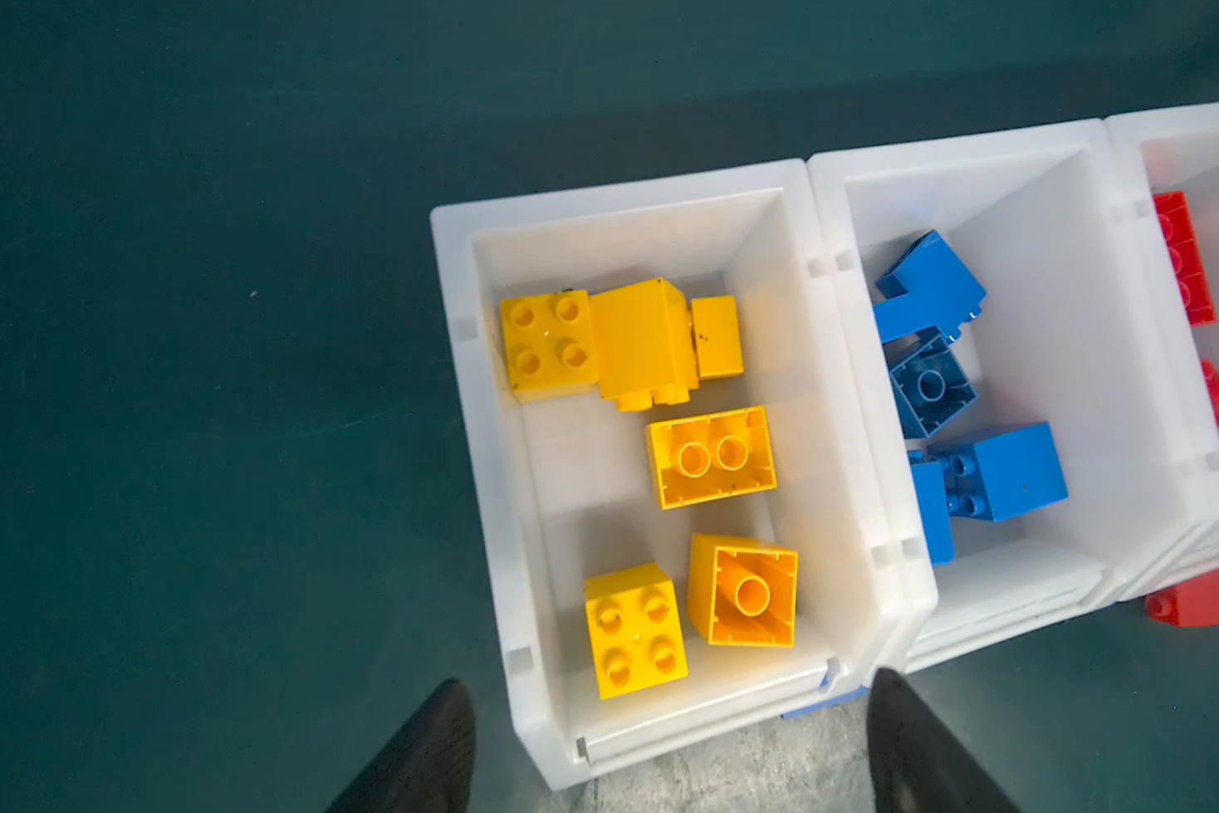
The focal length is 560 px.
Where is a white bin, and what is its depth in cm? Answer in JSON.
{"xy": [718, 231], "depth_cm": 20.8}
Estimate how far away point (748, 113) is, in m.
0.27
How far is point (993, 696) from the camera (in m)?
0.26
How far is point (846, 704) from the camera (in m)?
0.24
